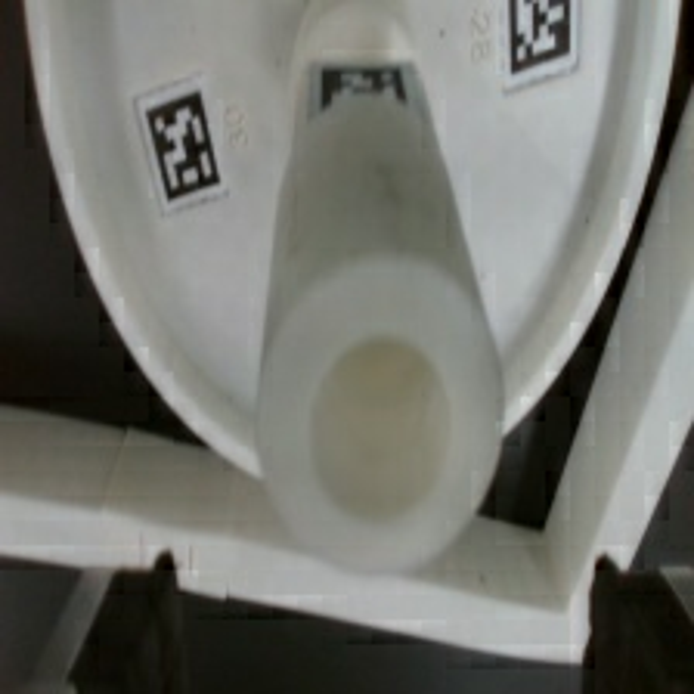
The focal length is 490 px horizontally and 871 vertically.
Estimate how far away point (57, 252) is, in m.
0.19
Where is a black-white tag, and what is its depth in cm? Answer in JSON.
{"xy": [175, 119], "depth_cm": 17.1}
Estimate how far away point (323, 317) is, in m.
0.08
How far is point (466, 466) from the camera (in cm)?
8.9
